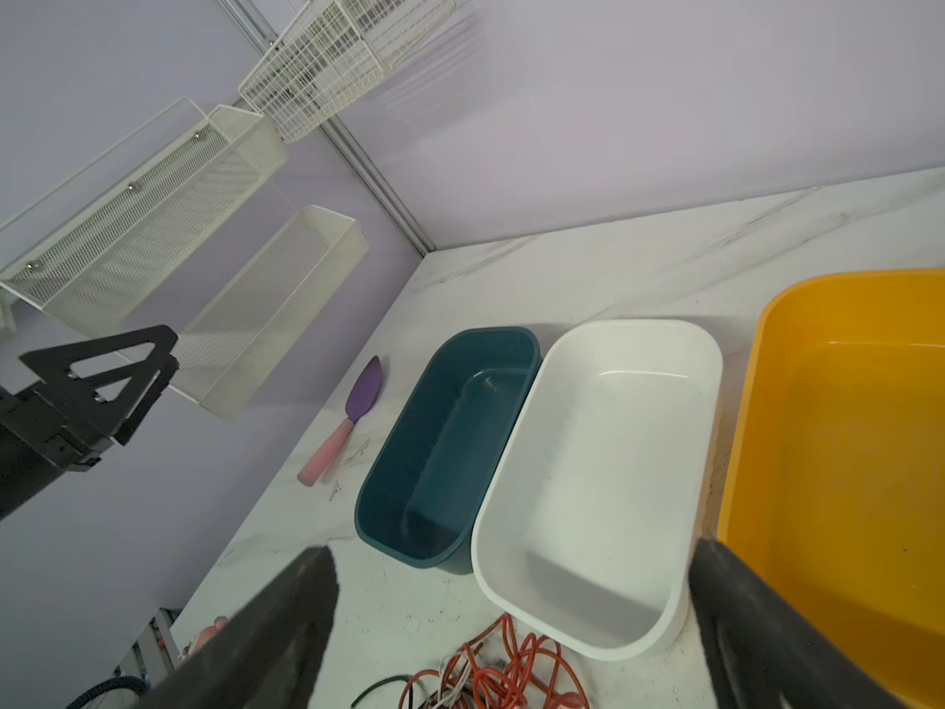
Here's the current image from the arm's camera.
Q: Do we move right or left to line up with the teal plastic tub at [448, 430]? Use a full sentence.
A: Horizontally, the teal plastic tub at [448, 430] is offset from the gripper to the left.
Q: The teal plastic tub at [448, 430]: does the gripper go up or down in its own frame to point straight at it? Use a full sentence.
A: For pointing at the teal plastic tub at [448, 430], the required vertical shift in gripper coordinates is down.
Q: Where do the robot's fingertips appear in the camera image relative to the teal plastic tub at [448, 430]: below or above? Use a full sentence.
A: The robot's fingertips appear below the teal plastic tub at [448, 430] in the camera image.
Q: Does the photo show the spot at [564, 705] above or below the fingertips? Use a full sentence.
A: In the photo, the spot at [564, 705] is below the fingertips.
